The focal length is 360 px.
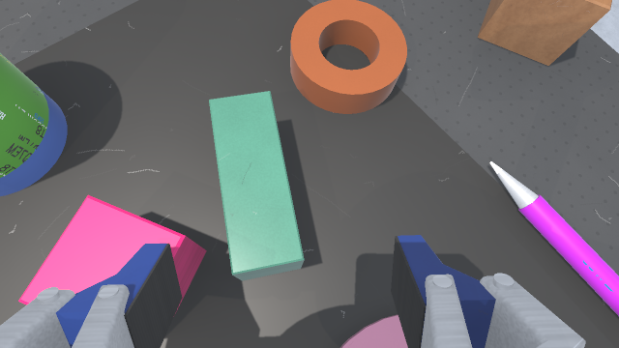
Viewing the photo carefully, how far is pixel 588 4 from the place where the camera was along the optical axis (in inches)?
6.90

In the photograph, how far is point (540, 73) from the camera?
21.2 cm

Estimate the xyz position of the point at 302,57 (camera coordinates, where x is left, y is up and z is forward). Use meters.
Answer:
(0.004, 0.059, 0.181)

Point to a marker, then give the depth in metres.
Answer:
(564,240), 0.165 metres

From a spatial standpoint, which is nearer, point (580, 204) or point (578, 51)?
point (580, 204)

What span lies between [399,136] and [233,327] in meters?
0.123

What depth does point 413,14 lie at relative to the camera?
22.2 centimetres

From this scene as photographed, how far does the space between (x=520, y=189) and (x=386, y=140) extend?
0.069 meters

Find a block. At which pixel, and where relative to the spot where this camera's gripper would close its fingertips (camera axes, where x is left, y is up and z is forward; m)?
(254, 187), offset (0.013, 0.026, 0.023)

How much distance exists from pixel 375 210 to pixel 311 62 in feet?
0.264

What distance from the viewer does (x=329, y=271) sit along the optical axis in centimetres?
16.4

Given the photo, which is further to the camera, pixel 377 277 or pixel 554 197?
pixel 554 197

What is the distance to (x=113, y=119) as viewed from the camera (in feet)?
0.601

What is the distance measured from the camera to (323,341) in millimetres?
154

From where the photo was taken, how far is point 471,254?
0.171 metres

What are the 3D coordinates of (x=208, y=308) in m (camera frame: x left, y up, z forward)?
(0.044, -0.058, 0.155)

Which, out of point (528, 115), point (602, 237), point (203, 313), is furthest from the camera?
point (528, 115)

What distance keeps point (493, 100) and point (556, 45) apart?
1.77 inches

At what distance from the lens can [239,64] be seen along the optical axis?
200 mm
